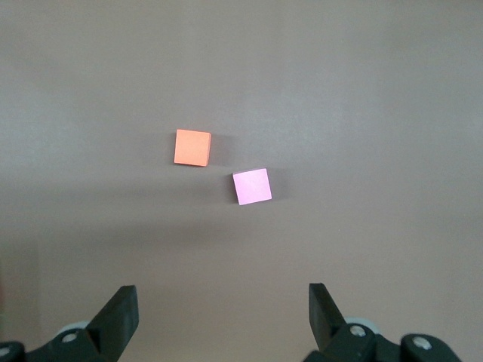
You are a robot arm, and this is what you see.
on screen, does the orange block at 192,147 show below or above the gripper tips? Above
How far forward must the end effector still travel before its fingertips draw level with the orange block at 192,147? ~0.381 meters
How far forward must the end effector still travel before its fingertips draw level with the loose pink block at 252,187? ~0.382 meters
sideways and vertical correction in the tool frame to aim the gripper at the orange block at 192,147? Left: 0.078 meters; up: 0.080 meters
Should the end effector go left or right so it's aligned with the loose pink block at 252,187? Right
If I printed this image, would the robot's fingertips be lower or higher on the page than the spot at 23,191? Lower
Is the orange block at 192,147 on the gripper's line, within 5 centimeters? No
